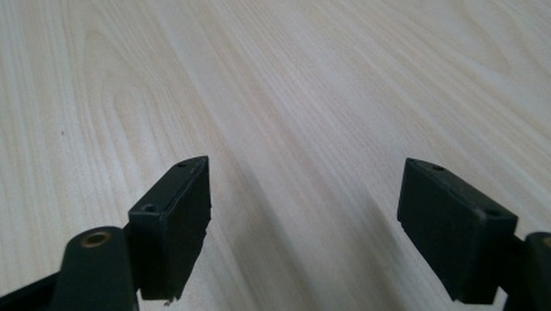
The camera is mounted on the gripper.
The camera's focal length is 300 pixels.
In camera coordinates, the spot at (x=49, y=268) has a depth of 12 centimeters.
In camera coordinates, the spot at (x=547, y=226) has a depth of 11 centimeters.
In camera coordinates, the spot at (x=42, y=42) has a depth of 17 centimeters.
In camera coordinates, the spot at (x=527, y=200) has a depth of 12 centimeters.
In camera coordinates, the spot at (x=210, y=249) has a depth of 12 centimeters.
In camera coordinates, the spot at (x=336, y=141) has a depth of 13 centimeters.
The distance separating the spot at (x=49, y=268) and the spot at (x=42, y=42) is roughly 13 centimeters.
The camera is separated from the spot at (x=132, y=57) by 16 centimeters.
